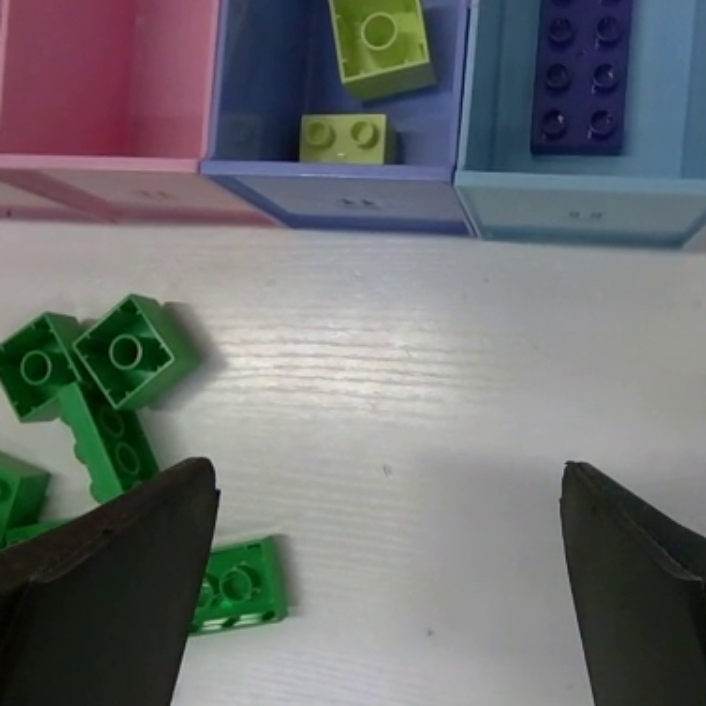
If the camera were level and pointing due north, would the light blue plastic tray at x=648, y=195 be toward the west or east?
east
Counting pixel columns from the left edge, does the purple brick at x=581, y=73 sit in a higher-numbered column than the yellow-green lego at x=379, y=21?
yes
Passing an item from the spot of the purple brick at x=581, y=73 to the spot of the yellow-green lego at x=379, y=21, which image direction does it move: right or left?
left
